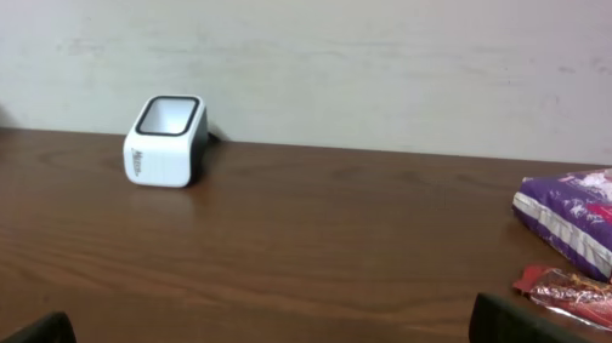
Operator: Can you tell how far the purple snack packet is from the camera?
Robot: 14.1 in
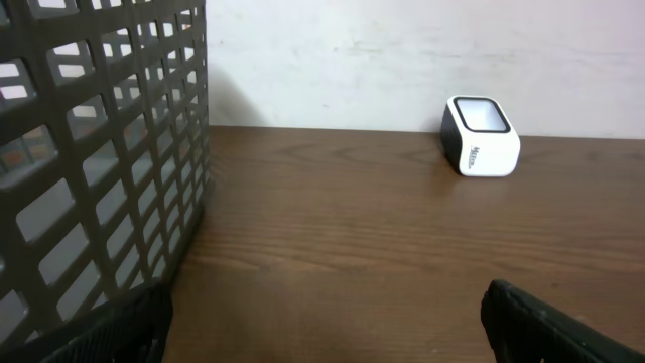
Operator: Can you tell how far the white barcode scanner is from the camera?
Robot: 18.4 in
